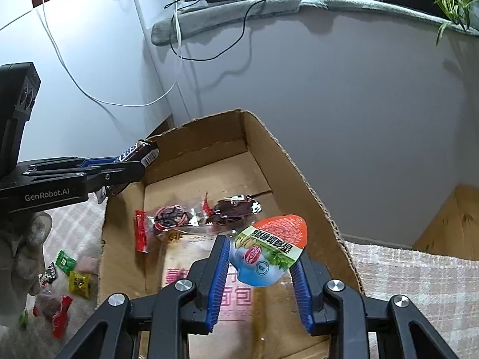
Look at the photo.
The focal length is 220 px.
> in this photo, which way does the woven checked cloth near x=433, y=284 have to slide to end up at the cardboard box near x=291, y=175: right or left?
Left
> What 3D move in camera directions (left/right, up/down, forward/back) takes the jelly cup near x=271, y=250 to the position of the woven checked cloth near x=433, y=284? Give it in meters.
Right: 0.156 m, down: 0.060 m and forward: 0.038 m
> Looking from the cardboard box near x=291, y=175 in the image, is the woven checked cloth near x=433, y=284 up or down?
Down
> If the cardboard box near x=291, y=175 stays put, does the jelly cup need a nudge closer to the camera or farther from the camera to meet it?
Farther
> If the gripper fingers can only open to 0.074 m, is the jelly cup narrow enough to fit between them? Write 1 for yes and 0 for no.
1
